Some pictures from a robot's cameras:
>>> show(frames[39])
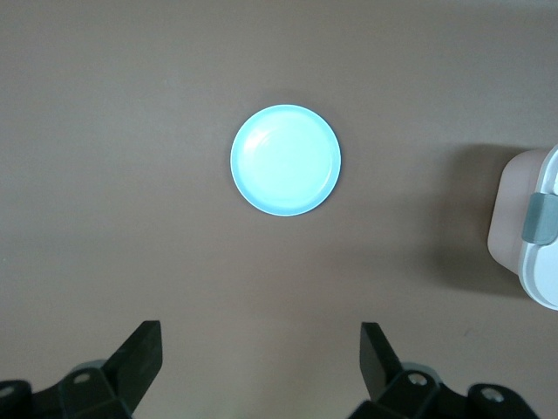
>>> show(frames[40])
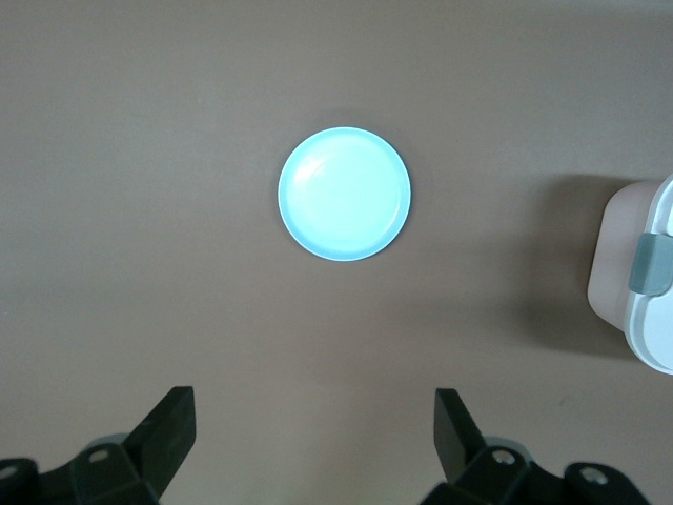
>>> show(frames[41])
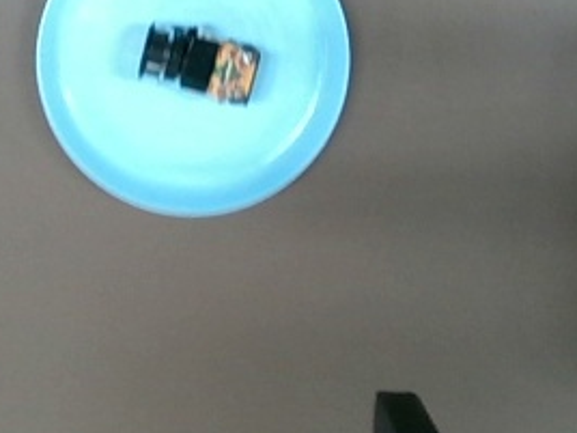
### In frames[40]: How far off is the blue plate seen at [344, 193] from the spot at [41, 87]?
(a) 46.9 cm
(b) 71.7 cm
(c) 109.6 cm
(a) 46.9 cm

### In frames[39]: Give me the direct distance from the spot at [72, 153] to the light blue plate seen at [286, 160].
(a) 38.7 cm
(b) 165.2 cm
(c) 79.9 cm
(a) 38.7 cm

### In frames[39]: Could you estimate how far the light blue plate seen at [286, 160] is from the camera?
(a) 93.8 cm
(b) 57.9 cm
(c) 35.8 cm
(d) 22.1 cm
(b) 57.9 cm

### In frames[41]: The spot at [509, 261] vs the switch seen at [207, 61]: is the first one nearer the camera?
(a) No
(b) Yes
(a) No

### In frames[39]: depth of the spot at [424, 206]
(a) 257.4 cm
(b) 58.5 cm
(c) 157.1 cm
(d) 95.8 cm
(b) 58.5 cm

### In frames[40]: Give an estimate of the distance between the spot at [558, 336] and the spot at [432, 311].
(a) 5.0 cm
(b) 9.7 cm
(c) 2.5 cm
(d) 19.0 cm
(d) 19.0 cm

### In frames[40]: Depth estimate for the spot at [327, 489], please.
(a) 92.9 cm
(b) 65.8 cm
(b) 65.8 cm

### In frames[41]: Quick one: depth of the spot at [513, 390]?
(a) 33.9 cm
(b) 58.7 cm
(b) 58.7 cm

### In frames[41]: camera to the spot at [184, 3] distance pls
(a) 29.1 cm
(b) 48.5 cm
(b) 48.5 cm

